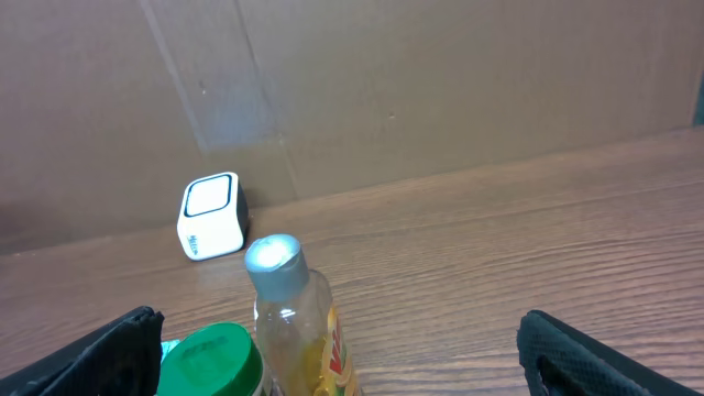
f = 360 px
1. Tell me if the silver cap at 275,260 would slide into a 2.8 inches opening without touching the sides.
yes
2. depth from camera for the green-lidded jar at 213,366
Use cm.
23.2
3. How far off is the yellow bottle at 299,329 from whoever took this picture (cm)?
19.3
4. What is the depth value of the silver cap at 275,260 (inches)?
7.2
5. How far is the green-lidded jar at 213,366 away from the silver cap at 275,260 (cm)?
10.6
